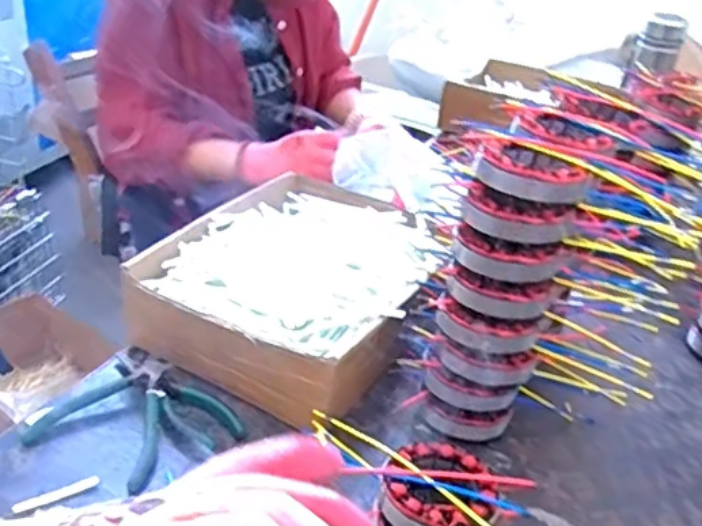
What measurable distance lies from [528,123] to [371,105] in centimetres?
90.0

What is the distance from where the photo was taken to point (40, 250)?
1.517 m

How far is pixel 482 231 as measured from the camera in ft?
2.084

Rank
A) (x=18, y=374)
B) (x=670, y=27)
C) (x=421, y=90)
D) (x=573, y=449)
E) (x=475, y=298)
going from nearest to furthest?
(x=475, y=298)
(x=573, y=449)
(x=18, y=374)
(x=670, y=27)
(x=421, y=90)

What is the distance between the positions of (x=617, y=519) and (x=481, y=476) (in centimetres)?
15.2

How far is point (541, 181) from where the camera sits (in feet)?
1.970

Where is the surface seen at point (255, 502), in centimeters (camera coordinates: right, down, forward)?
(-3.4, 8.6, 26.9)

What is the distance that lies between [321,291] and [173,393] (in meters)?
0.171

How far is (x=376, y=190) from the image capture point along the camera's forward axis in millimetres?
931

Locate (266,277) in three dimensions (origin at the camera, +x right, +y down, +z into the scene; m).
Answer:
(-0.084, 0.015, 0.751)

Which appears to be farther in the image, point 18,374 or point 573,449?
point 18,374

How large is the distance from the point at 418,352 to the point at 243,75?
0.636 meters

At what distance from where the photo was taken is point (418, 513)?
0.542m

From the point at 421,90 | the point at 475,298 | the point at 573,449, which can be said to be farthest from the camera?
the point at 421,90

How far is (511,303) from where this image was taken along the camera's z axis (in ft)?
2.084

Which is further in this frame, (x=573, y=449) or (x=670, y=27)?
(x=670, y=27)

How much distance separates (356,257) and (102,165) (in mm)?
611

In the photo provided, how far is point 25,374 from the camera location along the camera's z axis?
1.244 meters

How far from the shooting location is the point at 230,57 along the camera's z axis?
1146mm

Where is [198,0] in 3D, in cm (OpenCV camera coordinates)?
(-21.8, -37.2, 109.2)

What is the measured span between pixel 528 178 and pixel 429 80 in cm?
108.9

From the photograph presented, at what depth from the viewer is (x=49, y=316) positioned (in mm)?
1310

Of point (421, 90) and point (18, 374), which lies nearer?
point (18, 374)
